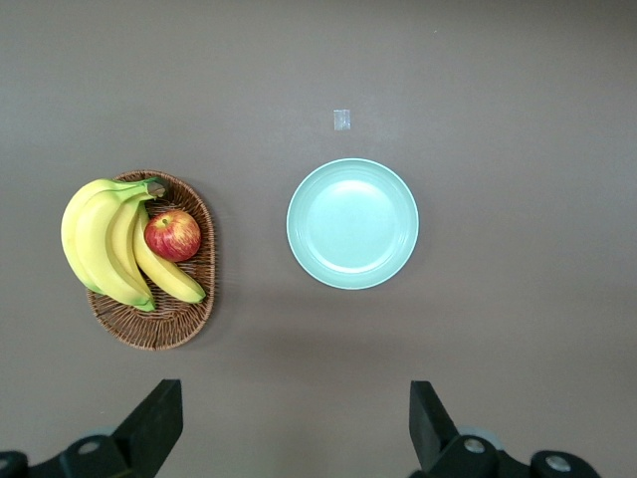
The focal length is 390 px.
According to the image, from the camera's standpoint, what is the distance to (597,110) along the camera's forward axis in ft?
1.88

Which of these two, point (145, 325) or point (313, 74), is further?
point (145, 325)

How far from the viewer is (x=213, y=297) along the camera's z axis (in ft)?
1.98

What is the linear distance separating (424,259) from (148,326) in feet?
1.50

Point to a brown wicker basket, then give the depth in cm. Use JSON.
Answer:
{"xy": [160, 323], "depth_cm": 62.8}

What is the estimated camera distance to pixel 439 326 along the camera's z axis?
0.61 metres

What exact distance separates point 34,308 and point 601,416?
95.2cm

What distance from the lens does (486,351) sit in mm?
616

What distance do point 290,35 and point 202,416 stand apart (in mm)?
630

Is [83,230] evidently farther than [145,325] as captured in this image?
No

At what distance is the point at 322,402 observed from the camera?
63.7cm

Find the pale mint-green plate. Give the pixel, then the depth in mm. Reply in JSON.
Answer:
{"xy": [353, 224], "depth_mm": 599}

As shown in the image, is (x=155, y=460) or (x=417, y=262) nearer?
(x=155, y=460)

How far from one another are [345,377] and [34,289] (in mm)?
540

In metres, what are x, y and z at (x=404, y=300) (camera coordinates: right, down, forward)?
(0.132, 0.090, 0.614)

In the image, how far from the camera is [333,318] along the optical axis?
621 millimetres

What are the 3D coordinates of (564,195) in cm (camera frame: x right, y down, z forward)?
(37.3, -7.3, 58.7)

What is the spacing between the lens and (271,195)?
606 mm

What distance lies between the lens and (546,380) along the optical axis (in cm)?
61.7

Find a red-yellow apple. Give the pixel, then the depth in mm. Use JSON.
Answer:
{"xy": [171, 236], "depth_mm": 549}
